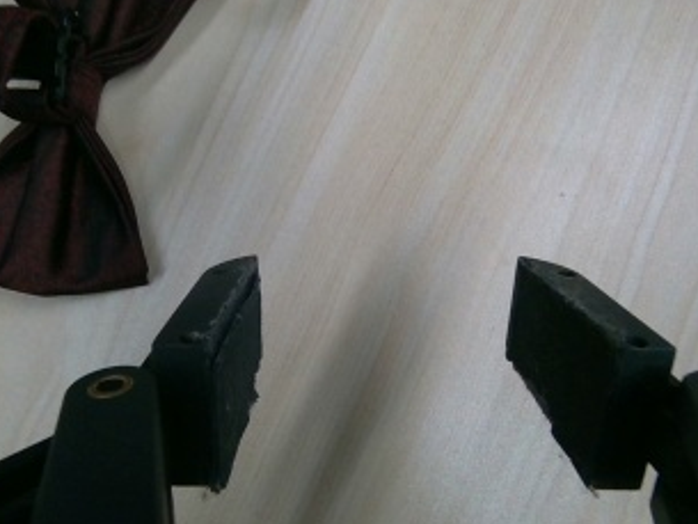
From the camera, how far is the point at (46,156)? From the viewpoint of this photo, the point at (46,156) is 5.5 inches away.
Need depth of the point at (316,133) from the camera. The camera sees the point at (316,133) at a depth of 6.3 inches.
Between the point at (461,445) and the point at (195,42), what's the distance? Measured in 3D, the distance from the point at (461,445) to the point at (195,42) is 6.1 inches.
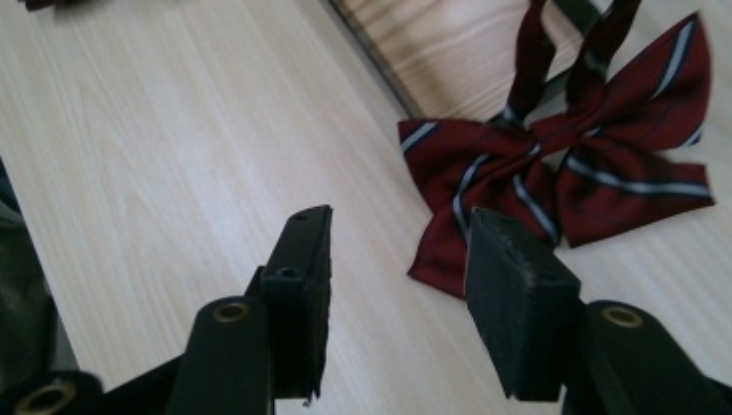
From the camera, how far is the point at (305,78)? From the viewpoint of this photo, the point at (305,78) is 9.8 inches away.
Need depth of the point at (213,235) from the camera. The camera sees the point at (213,235) at a depth of 9.5 inches.
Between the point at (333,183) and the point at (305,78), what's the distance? Measured in 3D, the distance from the point at (333,183) to the point at (305,78) is 2.6 inches.
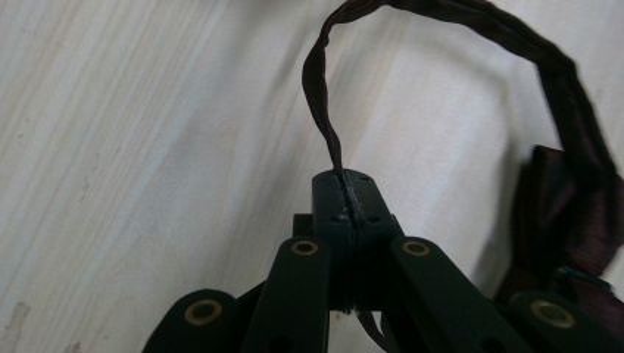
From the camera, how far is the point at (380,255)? From the viewpoint of this photo, the point at (380,255) is 3.2 inches away.
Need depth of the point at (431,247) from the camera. The camera sees the point at (431,247) at a depth of 2.9 inches.
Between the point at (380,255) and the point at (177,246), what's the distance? Measured in 3D, the distance from the point at (380,255) to the point at (177,246) is 3.6 inches.
